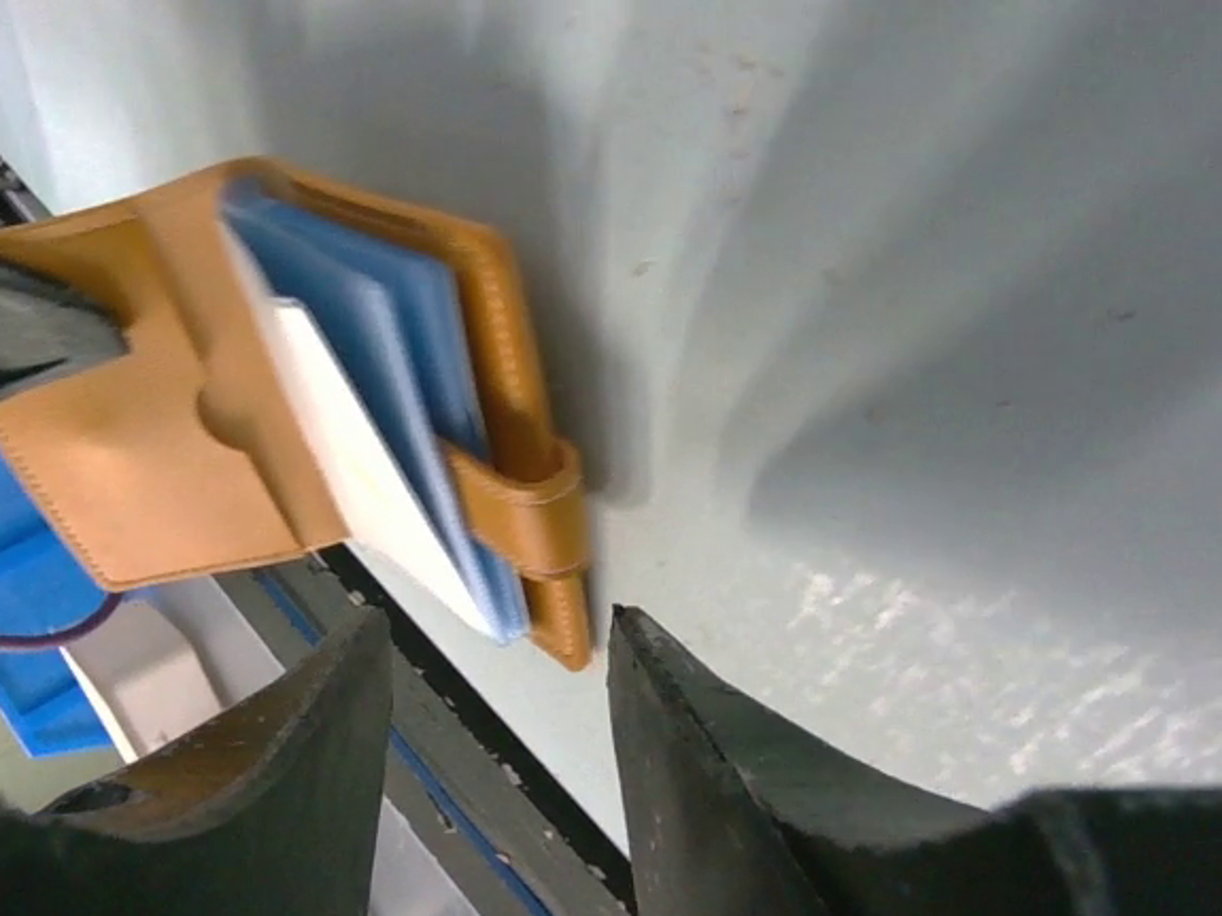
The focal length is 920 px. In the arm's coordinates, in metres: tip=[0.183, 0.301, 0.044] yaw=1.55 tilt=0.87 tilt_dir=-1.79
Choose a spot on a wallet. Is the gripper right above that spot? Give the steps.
Wallet: at (154, 447)
Where the gripper would land: (644, 526)
Offset right in the image ≈ -0.106 m
Offset up in the image ≈ -0.019 m, after correcting for the viewing angle (in raw pixels, the point is above the landing spot)
Image right, in the arm's axes = (cos(yaw), sin(yaw)) = (cos(1.55), sin(1.55)) = (0.021, 1.000)
Image up, in the arm's axes = (-sin(yaw), cos(yaw)) = (-1.000, 0.021)
Move = offset right × image right + offset up × image up = -0.106 × (0.021, 1.000) + (-0.019) × (-1.000, 0.021) = (0.017, -0.106) m
Goal = tip + move = (0.183, 0.301) + (0.017, -0.106) = (0.200, 0.195) m
Length of the move = √(0.017² + (-0.106)²) = 0.107 m
Lined up (within 0.02 m)? 0.107 ≥ 0.02, so no
